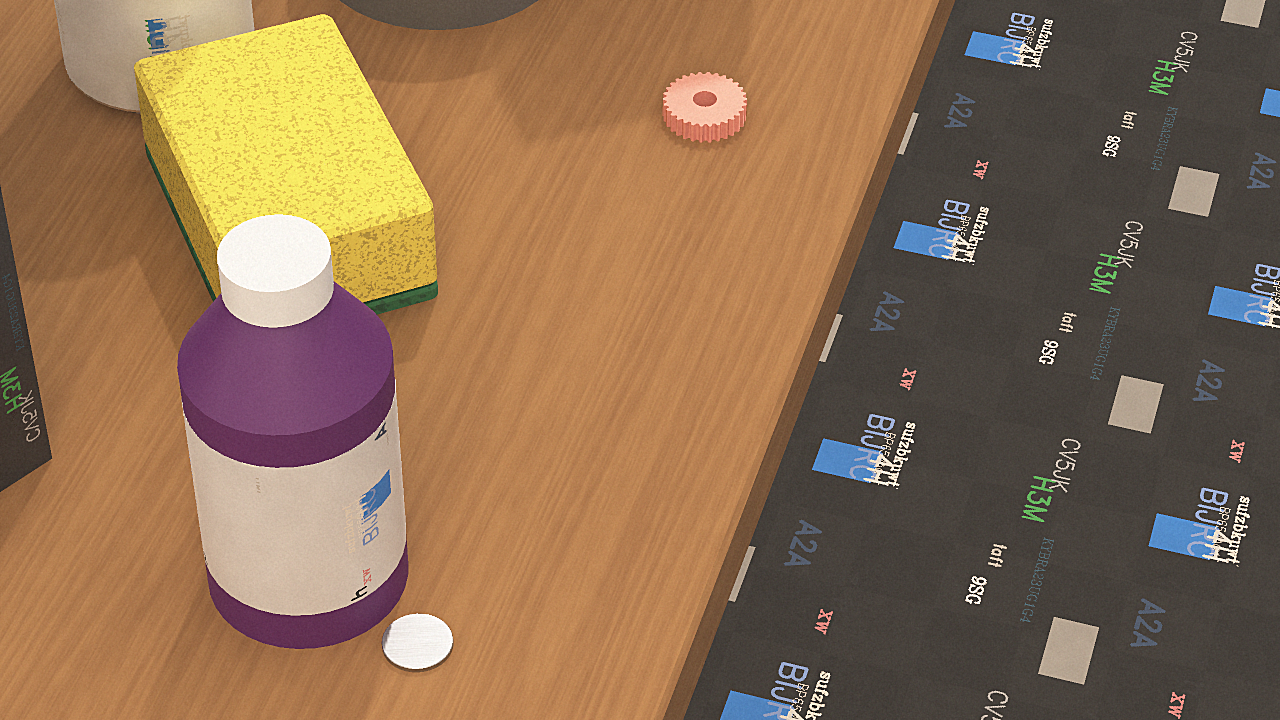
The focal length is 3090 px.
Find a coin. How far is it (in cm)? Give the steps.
Location: (417, 643)
Edge pixels: (382, 643), (453, 643)
Size in the image = 453 − 382 = 71 px
Real size ≈ 2.0 cm
Distance from the camera = focal length × real size / size in the image = 3090 × 2.0 / 71 = 87.0 cm
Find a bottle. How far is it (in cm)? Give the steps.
Location: (294, 443)
Edge pixels: (188, 445), (397, 417)
Size in the image = √((397 − 188)² + (445 − 417)²) = 211 px
Real size ≈ 5.8 cm
Distance from the camera = focal length × real size / size in the image = 3090 × 5.8 / 211 = 84.9 cm
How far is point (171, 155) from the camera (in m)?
0.988
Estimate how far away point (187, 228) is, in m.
0.998
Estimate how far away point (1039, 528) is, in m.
1.824
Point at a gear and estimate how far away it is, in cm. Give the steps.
Location: (704, 107)
Edge pixels: (663, 107), (746, 107)
Size in the image = 746 − 663 = 83 px
Real size ≈ 2.8 cm
Distance from the camera = focal length × real size / size in the image = 3090 × 2.8 / 83 = 104.2 cm
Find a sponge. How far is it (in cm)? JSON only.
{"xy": [288, 156], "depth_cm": 97.9}
